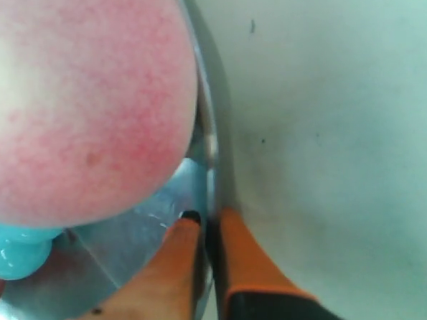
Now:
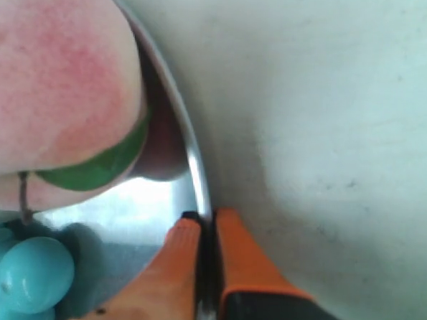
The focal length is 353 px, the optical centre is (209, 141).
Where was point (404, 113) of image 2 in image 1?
out of view
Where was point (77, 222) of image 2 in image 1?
out of view
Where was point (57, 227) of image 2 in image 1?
out of view
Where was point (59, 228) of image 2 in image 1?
out of view
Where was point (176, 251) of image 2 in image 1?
on the gripper
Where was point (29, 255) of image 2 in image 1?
out of view
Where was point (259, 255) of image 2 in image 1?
on the gripper
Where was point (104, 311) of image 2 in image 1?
on the gripper
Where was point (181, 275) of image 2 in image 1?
on the gripper
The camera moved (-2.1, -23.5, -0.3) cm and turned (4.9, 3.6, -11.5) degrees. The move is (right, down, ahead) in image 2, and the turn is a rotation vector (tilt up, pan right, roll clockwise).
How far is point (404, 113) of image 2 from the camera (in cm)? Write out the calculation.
Same point in image 1: out of view, so can't triangulate
Depth by eye ≈ 10.3 cm
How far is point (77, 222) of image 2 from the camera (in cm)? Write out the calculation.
Same point in image 1: out of view, so can't triangulate
Depth by eye ≈ 14.7 cm
